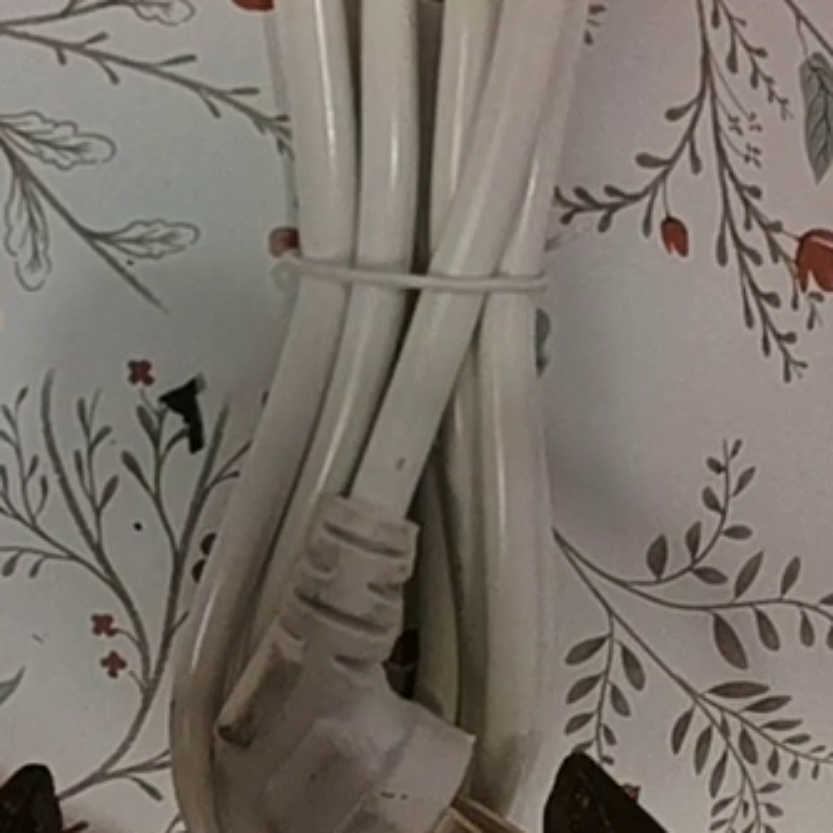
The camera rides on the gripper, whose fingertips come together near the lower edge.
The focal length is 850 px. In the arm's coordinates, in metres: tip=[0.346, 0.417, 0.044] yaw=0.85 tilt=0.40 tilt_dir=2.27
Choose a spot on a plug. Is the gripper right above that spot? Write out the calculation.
Plug: pixel (352, 821)
Going straight down, the gripper lands at: (302, 804)
Gap right in the image ≈ 0.005 m
Gap up in the image ≈ 0.004 m
Image right, in the arm's axes = (cos(yaw), sin(yaw)) = (cos(0.85), sin(0.85)) = (0.660, 0.751)
Image up, in the arm's axes = (-sin(yaw), cos(yaw)) = (-0.751, 0.660)
Move = gap right × image right + gap up × image up = 0.005 × (0.660, 0.751) + 0.004 × (-0.751, 0.660) = (0.000, 0.006) m
Target = tip + move = (0.346, 0.417) + (0.000, 0.006) = (0.346, 0.423) m
Length of the move = √(0.000² + 0.006²) = 0.006 m
Lined up (within 0.02 m)? 0.006 < 0.02, so yes
